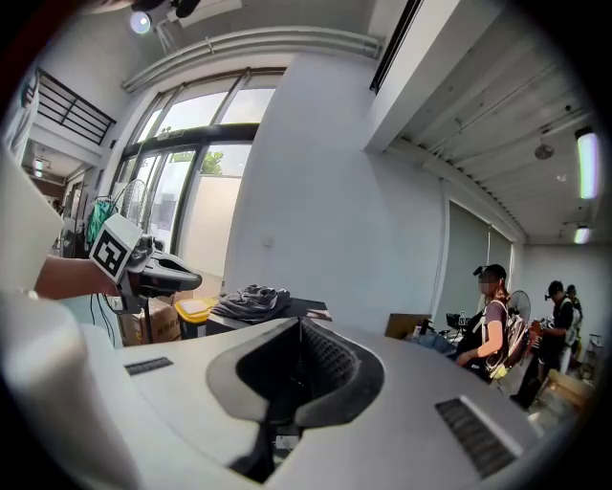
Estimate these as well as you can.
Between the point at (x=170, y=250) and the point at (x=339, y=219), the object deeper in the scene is the point at (x=170, y=250).
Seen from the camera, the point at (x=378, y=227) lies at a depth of 1.26 m.
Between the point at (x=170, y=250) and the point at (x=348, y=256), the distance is 2.15 m.
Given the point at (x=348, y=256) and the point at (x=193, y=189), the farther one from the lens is the point at (x=193, y=189).
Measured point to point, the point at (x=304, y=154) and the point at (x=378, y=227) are 0.99 m apart.
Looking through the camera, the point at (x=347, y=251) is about 1.25 m away.
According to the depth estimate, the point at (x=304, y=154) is 1.25 m from the camera.
